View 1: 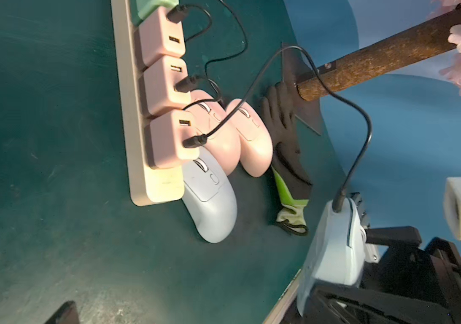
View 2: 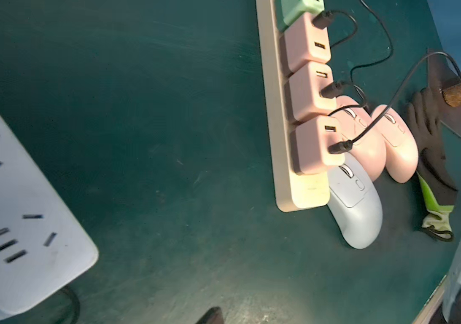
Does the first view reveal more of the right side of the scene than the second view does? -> Yes.
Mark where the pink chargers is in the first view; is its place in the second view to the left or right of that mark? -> Right.
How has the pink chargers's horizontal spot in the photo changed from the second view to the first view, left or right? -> Left.
